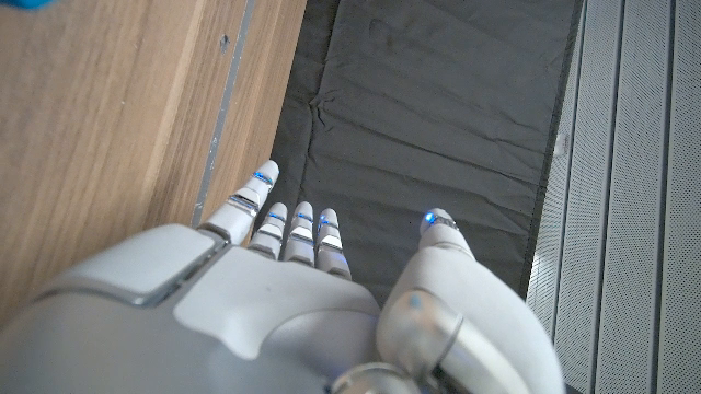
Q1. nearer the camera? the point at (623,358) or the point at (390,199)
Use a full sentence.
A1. Of the point at (623,358) and the point at (390,199), the shallower in depth is the point at (390,199).

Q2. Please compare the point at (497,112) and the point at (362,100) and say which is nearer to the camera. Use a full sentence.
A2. Of the point at (497,112) and the point at (362,100), the one in front from the camera's view is the point at (362,100).

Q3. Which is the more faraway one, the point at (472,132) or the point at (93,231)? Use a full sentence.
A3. Looking at the point at (472,132) and the point at (93,231), the one further back is the point at (472,132).

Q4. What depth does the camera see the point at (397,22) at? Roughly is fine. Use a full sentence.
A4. The camera is separated from the point at (397,22) by 69 cm.

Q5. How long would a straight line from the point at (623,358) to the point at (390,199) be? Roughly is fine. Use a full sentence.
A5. Measured point to point, the point at (623,358) and the point at (390,199) are 129 cm apart.

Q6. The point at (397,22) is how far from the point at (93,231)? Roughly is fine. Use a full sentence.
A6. The direct distance between the point at (93,231) and the point at (397,22) works out to 80 cm.

